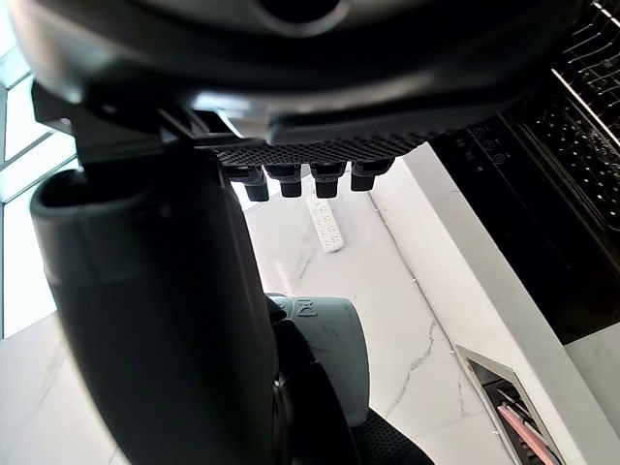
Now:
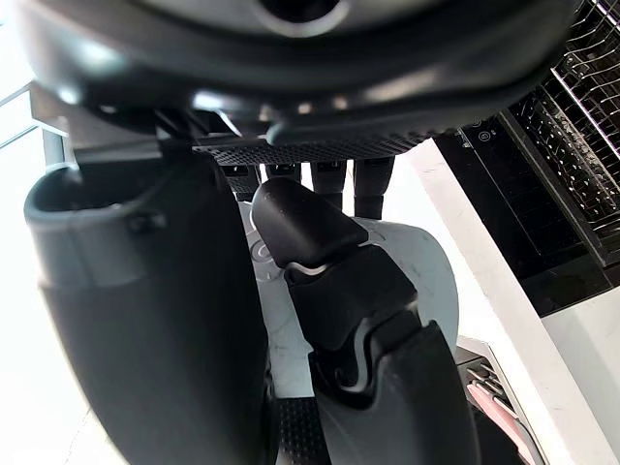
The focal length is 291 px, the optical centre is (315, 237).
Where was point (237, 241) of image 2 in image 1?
on the gripper
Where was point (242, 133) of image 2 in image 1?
on the gripper
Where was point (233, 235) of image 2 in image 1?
on the gripper
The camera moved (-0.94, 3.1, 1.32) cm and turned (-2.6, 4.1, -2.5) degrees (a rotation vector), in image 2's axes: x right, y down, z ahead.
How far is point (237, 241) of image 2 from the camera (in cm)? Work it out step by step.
Same point in image 1: it moves with the camera, so can't triangulate
Estimated depth ≈ 6.2 cm
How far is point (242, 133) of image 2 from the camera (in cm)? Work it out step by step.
Same point in image 1: it moves with the camera, so can't triangulate
Estimated depth ≈ 6.0 cm
